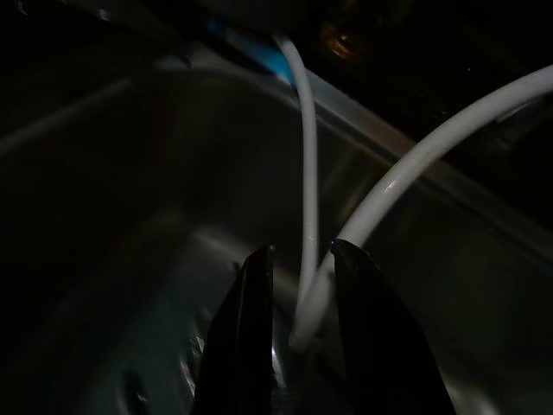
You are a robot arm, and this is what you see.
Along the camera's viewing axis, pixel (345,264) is 9 centimeters out.
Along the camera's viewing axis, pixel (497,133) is 27 centimeters out.
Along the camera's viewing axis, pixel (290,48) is 24 centimeters out.
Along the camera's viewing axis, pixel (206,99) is 23 centimeters out.
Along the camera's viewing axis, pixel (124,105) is 19 centimeters out.
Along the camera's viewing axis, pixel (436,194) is 24 centimeters out.
